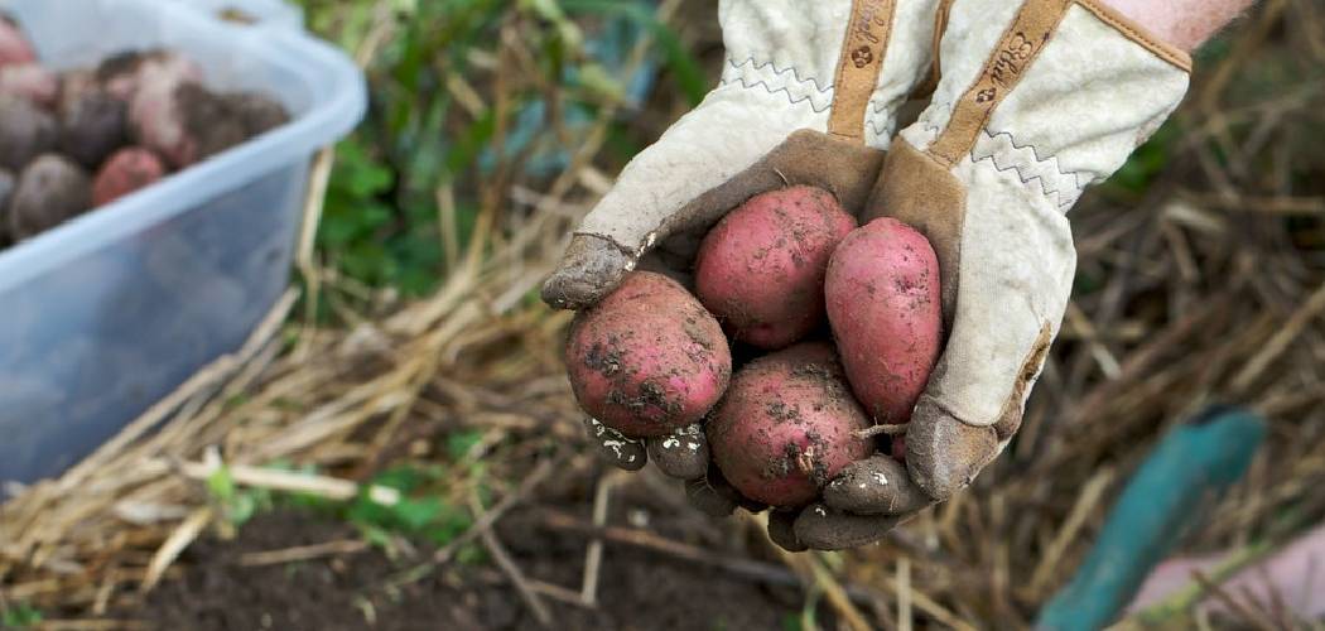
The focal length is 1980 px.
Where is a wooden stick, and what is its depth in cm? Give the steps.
Location: (302, 553)
Opposite edges: (239, 560), (367, 544)
Apparent size = sqrt((367 - 239)^2 + (560 - 544)^2) = 129 px
Physical size ≈ 7.0 cm
Distance from the camera = focal length * physical size / apparent size = 1980 * 7.0 / 129 = 107.4 cm
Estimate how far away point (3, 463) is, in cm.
110.2
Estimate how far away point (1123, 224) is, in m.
1.434
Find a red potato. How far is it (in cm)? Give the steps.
Location: (885, 316)
Opposite edges: (880, 220), (894, 422)
Apparent size = sqrt((894 - 880)^2 + (422 - 220)^2) = 202 px
Physical size ≈ 8.0 cm
Distance from the camera = focal length * physical size / apparent size = 1980 * 8.0 / 202 = 78.4 cm
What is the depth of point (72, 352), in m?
1.112
